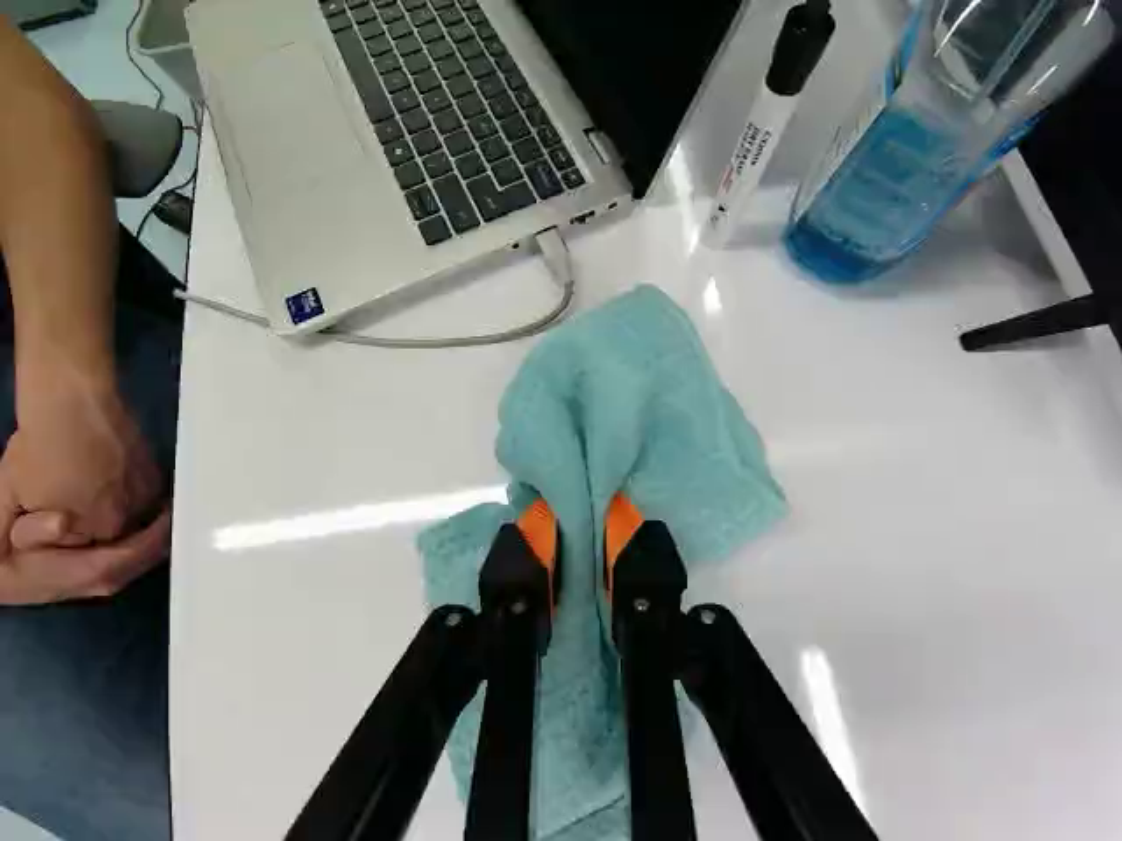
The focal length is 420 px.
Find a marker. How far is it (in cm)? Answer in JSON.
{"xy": [763, 123], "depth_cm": 18.0}
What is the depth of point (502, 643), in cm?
11.4
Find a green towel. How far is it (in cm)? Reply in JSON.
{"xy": [686, 423], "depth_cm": 19.3}
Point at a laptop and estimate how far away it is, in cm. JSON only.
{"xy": [297, 134], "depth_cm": 26.1}
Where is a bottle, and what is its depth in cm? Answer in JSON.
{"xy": [877, 193], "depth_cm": 19.0}
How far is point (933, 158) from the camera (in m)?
0.167
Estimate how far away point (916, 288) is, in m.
0.248
